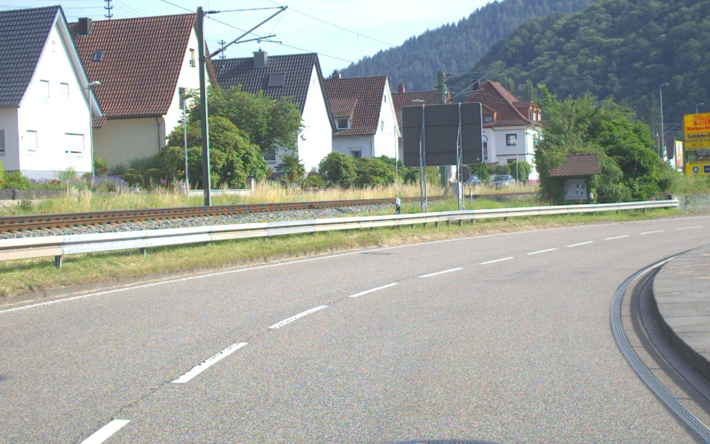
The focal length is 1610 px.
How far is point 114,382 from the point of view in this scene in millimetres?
12923

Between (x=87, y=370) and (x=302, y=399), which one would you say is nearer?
(x=302, y=399)

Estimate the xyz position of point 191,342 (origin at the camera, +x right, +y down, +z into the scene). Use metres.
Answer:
(-1.67, 1.23, 16.37)

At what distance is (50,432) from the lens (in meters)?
10.1

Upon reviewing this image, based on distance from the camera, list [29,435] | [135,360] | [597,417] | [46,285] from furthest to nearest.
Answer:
[46,285], [135,360], [597,417], [29,435]

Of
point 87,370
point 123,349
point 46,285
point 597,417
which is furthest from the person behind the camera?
point 46,285

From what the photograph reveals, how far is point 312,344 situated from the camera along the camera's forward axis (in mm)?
16488

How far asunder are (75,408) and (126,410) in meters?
0.37

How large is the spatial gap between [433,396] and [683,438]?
2490 mm

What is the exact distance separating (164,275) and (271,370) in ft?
46.5

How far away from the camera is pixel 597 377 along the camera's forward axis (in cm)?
1406

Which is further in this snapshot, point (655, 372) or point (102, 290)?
point (102, 290)

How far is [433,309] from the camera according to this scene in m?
21.8

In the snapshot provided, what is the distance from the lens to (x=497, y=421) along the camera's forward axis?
36.4 feet

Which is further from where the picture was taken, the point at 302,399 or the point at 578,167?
the point at 578,167

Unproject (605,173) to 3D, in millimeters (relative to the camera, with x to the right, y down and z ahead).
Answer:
(11186, -2144, 71875)

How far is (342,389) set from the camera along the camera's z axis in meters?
12.7

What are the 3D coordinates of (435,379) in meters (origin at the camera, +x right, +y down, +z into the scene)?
(0.68, 1.32, 13.57)

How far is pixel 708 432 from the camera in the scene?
35.1 feet

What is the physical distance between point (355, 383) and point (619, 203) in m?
60.3

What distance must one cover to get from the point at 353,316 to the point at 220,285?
6143 mm

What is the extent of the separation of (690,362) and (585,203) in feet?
171

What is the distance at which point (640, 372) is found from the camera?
14487 mm
